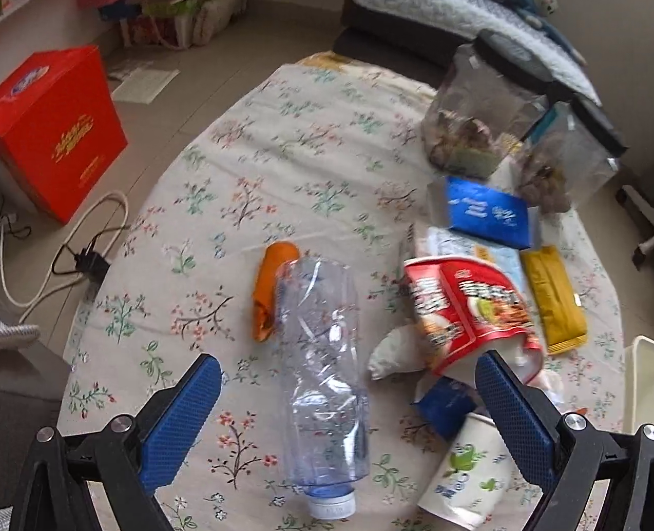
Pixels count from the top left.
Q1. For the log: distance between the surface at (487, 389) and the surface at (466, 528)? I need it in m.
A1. 0.146m

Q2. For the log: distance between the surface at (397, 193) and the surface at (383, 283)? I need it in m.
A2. 0.103m

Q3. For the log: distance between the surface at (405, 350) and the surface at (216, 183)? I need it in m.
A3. 0.231m

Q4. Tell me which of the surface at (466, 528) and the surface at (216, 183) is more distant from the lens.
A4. the surface at (216, 183)

